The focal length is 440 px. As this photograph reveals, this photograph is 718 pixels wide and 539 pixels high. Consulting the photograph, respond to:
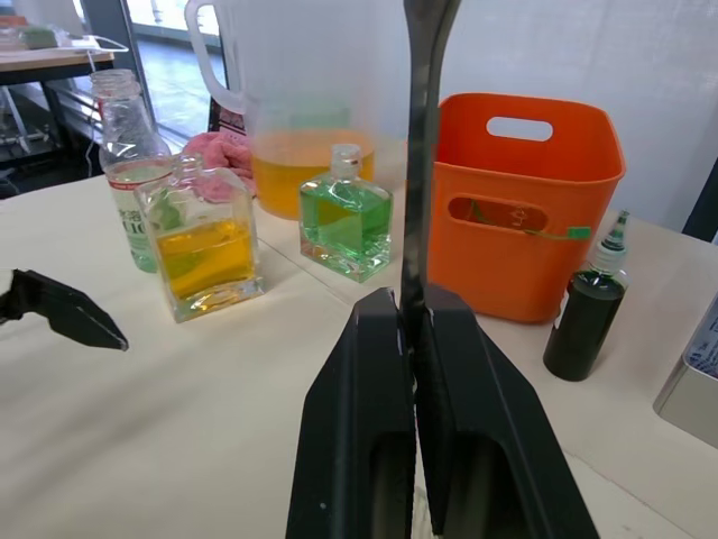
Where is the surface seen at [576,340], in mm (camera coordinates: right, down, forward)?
(165, 55, 332)

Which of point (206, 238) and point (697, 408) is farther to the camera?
point (206, 238)

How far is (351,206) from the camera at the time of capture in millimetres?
429

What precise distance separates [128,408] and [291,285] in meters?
0.186

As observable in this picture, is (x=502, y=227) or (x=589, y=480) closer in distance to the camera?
(x=589, y=480)

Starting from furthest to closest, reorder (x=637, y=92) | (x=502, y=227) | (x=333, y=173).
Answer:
(x=637, y=92), (x=333, y=173), (x=502, y=227)

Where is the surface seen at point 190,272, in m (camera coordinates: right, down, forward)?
(-0.146, 0.004, 0.386)

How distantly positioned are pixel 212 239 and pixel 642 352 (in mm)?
384

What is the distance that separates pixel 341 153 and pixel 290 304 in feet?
0.504

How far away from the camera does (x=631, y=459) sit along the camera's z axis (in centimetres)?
29.5

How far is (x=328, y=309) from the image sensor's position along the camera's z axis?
0.424 metres

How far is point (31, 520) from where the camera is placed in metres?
0.254

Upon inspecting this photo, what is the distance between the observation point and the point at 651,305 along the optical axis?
0.428m

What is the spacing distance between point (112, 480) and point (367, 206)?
295mm

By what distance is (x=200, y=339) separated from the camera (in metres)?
0.385

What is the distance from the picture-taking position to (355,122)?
1.713ft

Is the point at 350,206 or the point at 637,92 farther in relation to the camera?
the point at 637,92

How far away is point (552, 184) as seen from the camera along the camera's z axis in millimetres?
325

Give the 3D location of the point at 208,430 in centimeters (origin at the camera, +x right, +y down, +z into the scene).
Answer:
(-10.4, 11.3, 30.8)

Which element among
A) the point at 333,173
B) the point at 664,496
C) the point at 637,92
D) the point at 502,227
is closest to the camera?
the point at 664,496

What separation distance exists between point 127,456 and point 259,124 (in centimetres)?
38.5

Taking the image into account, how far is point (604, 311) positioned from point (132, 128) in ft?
1.389

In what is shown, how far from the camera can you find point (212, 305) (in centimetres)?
41.2
